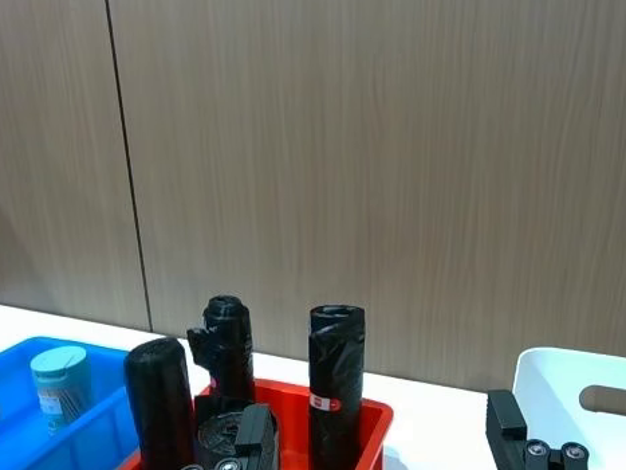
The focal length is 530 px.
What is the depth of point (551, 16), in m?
0.478
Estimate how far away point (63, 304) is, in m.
0.781
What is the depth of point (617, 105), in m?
0.483
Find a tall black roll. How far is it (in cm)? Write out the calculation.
Position in the image: (335, 341)
Opposite edges: (310, 402), (359, 402)
Apparent size = 359 - 310 = 49 px
Physical size ≈ 4.1 cm
Distance = focal length * physical size / apparent size = 530 * 4.1 / 49 = 44.3 cm
